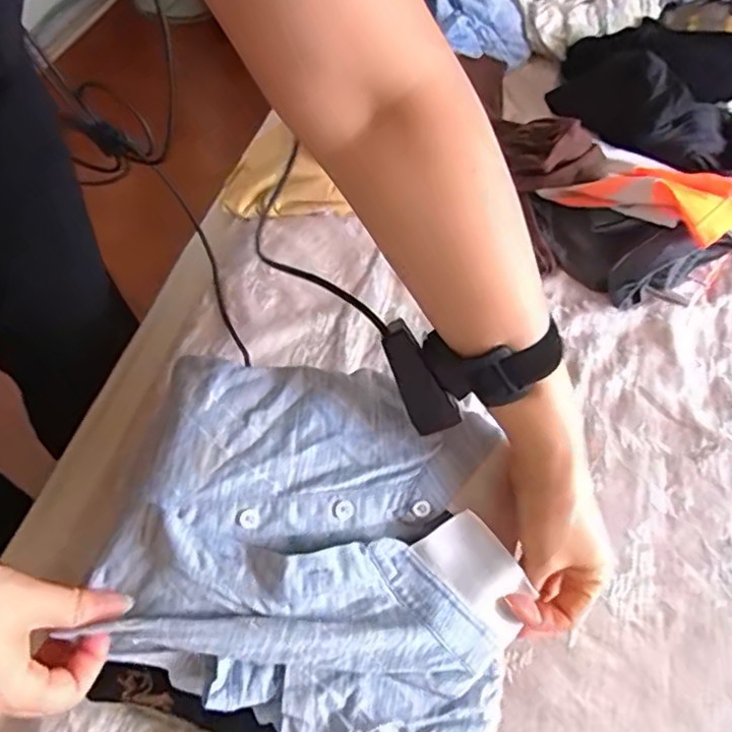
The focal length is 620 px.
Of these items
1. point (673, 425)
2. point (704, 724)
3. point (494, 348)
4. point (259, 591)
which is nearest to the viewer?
point (494, 348)

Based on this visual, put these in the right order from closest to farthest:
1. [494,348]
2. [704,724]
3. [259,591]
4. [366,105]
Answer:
[366,105] → [494,348] → [259,591] → [704,724]

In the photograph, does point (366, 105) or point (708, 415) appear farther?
point (708, 415)

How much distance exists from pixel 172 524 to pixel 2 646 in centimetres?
9.3

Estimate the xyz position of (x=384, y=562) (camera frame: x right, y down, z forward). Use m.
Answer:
(0.012, 0.118, 0.386)

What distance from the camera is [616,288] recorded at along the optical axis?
62.5 cm

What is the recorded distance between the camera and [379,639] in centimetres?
36.6

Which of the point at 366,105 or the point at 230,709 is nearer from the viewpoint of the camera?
the point at 366,105

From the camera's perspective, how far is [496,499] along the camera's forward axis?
16.15 inches

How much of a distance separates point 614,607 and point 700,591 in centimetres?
7.4

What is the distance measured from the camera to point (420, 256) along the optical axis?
31.6 cm

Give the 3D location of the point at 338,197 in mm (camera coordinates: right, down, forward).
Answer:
(-30, -180, 654)

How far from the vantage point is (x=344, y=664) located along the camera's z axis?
1.217ft

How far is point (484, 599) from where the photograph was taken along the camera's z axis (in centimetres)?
38.6

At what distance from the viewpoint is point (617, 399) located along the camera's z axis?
1.898 ft

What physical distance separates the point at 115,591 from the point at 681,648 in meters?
0.409

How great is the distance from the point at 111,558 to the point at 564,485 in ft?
0.864

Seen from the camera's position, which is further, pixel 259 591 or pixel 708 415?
pixel 708 415

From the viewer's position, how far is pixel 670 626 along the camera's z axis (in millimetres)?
492

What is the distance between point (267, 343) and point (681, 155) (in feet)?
1.636

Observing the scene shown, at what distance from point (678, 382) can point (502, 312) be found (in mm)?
349

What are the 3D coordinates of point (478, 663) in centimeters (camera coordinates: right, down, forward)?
(6.7, 17.5, 38.1)

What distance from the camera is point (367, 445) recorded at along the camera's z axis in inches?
15.85
